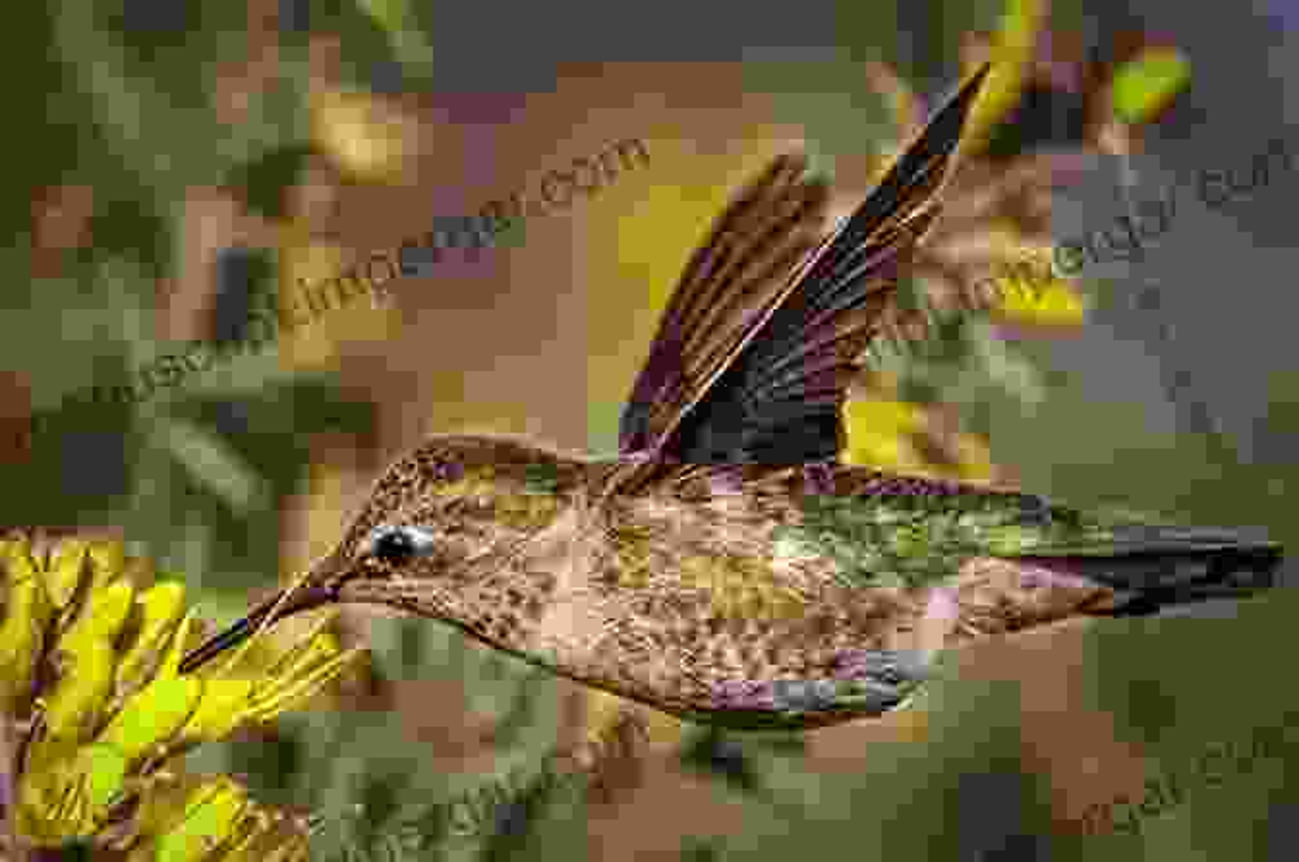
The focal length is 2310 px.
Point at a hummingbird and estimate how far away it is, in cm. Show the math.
Position in the image: (754, 499)
Edges: (190, 654), (1265, 538)
Apparent size = sqrt((1265 - 190)**2 + (654 - 538)**2) = 1081 px
Real size ~ 9.2 cm
Distance from the camera = focal length * real size / apparent size = 2310 * 9.2 / 1081 = 19.7 cm
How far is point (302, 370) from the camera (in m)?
0.185
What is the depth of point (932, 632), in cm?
20.5
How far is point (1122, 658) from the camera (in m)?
0.223
